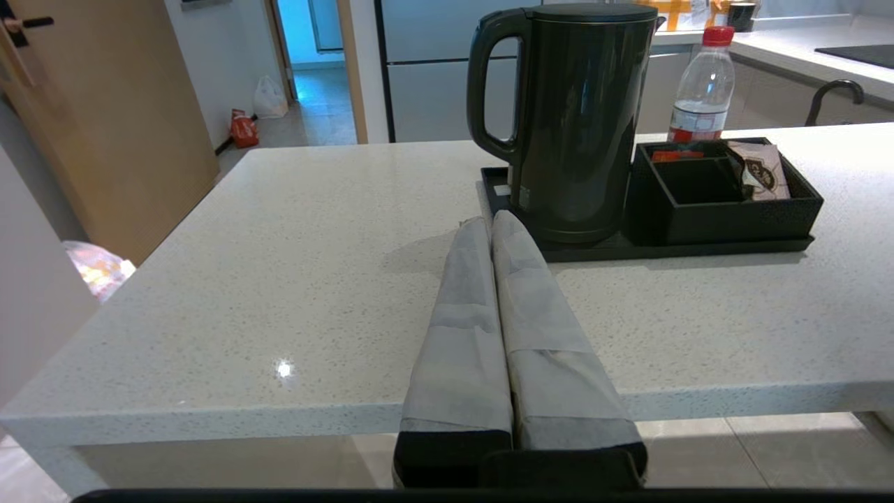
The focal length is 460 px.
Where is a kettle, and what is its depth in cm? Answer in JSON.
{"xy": [584, 40], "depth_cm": 43.7}
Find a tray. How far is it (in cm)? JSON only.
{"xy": [616, 249], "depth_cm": 52.3}
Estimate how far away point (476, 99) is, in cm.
50.5
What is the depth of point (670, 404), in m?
0.378
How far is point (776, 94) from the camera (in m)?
1.607
